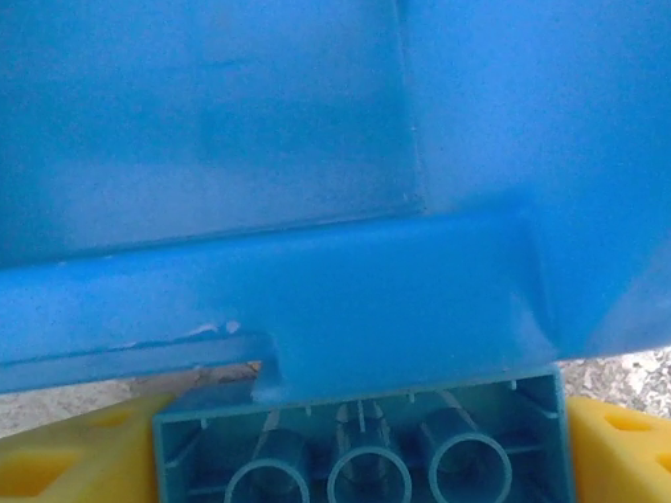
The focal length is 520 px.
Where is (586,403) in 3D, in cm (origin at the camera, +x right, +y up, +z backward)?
(4.1, -2.5, -8.3)

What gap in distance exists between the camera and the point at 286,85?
0.340 ft

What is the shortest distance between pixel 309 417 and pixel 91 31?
86mm

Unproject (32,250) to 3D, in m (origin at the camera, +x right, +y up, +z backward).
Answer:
(-0.059, 0.000, -0.103)

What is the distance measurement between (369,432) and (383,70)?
0.223ft

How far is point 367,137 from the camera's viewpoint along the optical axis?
10.3 centimetres

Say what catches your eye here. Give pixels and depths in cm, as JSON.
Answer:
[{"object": "blue tray", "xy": [328, 311], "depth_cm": 4.9}, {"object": "light blue lego", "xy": [367, 444], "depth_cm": 7.9}]

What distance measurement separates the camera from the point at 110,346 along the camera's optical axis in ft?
0.168

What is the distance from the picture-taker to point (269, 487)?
0.275ft

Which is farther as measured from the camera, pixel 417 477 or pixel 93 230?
pixel 93 230

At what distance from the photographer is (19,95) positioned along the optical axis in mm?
104

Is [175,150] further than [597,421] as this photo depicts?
Yes

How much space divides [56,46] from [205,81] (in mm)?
31

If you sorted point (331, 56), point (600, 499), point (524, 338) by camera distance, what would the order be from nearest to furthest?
point (524, 338) < point (600, 499) < point (331, 56)

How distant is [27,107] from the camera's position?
0.104 meters

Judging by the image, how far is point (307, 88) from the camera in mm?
103

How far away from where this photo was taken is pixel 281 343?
0.162 ft

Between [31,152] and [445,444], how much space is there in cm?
9.4
